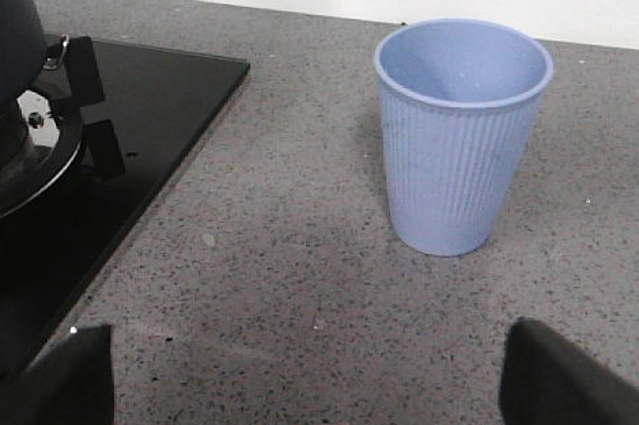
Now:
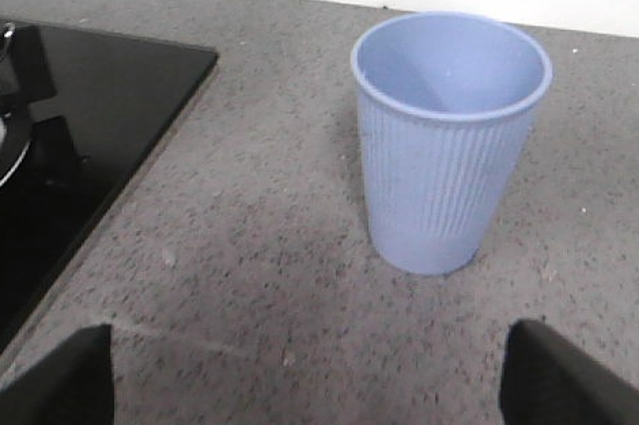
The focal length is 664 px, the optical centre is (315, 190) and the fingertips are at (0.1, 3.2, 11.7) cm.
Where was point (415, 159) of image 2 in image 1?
[431, 145]
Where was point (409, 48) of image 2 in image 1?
[426, 50]
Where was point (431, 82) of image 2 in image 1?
[446, 80]
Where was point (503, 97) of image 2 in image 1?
[510, 90]
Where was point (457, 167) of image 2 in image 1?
[469, 152]
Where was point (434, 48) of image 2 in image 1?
[448, 51]
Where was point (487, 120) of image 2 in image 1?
[495, 107]
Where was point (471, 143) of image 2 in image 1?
[481, 129]
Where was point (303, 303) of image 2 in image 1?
[331, 279]
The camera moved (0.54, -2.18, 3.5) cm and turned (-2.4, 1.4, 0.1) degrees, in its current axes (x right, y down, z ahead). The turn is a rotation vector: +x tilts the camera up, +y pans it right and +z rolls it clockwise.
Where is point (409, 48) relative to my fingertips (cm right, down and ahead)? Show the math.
Match in image 1: (426, 50)
Lens distortion: small
Corrected for the turn = (426, 50) rotated by (2.4, -1.4, -0.1) degrees = (410, 21)
Parallax in y = 21 - 48 = -27 px
Pixels from centre = 21 - 190 = -169 px
Depth = (focal length × move down - pixels from centre × move ahead) / parallax = (664 × (-2.18) - (-169) × 3.5) / (-27) = (-1447.52 - (-591.5)) / (-27) = -856.02 / (-27) = 31.7 cm
Right of the camera = (x - centre x) × depth / focal length = (409 - 315) × 31.7 / 664 = 4.5 cm
Down from the camera = (y - centre y) × depth / focal length = (48 - 190) × 31.7 / 664 = -6.8 cm
Offset = (right, down, depth) - fingertips = (4.5, -6.8, 31.7) - (0.1, 3.2, 11.7) = (4.4, -10.0, 20.0) cm
Between the fingers? no
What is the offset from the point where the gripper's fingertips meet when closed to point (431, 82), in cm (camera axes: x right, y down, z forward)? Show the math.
Match in image 1: (446, 80)
Lens distortion: small
Corrected for the turn = (446, 80) rotated by (2.4, -1.4, -0.1) degrees = (430, 52)
Parallax in y = 52 - 82 = -30 px
Pixels from centre = 52 - 190 = -138 px
Depth = (focal length × move down - pixels from centre × move ahead) / parallax = (664 × (-2.18) - (-138) × 3.5) / (-30) = (-1447.52 - (-483)) / (-30) = -964.52 / (-30) = 32.2 cm
Right of the camera = (x - centre x) × depth / focal length = (431 - 315) × 32.2 / 664 = 5.6 cm
Down from the camera = (y - centre y) × depth / focal length = (82 - 190) × 32.2 / 664 = -5.2 cm
Offset = (right, down, depth) - fingertips = (5.6, -5.2, 32.2) - (0.1, 3.2, 11.7) = (5.5, -8.4, 20.5) cm
Between the fingers? no
